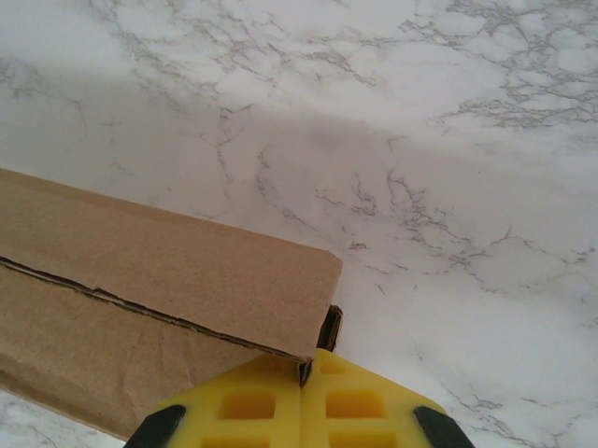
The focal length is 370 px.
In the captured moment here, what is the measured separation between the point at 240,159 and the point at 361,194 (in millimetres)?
100

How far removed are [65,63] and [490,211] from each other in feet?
1.286

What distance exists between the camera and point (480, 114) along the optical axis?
11.05 inches

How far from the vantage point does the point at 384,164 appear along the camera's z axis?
28.0 centimetres

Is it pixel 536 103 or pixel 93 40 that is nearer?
pixel 536 103

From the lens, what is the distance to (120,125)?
31.8 cm

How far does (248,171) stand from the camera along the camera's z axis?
293 mm

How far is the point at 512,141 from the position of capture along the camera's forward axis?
273 mm

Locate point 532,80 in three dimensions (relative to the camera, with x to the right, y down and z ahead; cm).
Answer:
(18.1, -11.4, 28.2)

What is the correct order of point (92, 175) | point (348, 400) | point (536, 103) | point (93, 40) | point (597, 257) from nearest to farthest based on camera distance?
1. point (348, 400)
2. point (597, 257)
3. point (536, 103)
4. point (92, 175)
5. point (93, 40)

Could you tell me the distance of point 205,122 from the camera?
30.9 centimetres

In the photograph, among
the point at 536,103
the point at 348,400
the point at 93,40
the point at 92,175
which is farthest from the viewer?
the point at 93,40

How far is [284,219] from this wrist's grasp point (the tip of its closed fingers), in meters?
0.191

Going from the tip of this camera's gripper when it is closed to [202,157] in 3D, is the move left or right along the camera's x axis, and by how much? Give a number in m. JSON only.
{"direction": "left", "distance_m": 0.080}

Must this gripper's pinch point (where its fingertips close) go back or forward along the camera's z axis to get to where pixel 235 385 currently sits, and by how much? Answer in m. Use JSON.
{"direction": "back", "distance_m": 0.021}

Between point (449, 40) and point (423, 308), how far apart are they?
218 mm

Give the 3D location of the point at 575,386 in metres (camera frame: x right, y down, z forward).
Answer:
(0.175, 0.101, 0.230)

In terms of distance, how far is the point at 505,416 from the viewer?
0.758ft

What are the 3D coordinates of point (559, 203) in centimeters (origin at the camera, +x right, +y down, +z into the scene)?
(18.4, -1.6, 25.8)

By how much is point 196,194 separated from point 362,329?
0.536ft

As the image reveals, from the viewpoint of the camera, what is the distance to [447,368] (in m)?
0.242

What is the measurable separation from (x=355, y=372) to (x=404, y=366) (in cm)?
19.0

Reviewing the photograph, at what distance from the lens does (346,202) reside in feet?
0.910

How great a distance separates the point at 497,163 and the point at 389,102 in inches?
3.71

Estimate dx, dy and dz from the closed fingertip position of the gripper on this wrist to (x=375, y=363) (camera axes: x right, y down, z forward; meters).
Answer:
(0.051, 0.056, 0.155)

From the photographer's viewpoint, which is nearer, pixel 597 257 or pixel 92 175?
pixel 597 257

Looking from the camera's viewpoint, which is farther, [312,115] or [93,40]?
[93,40]
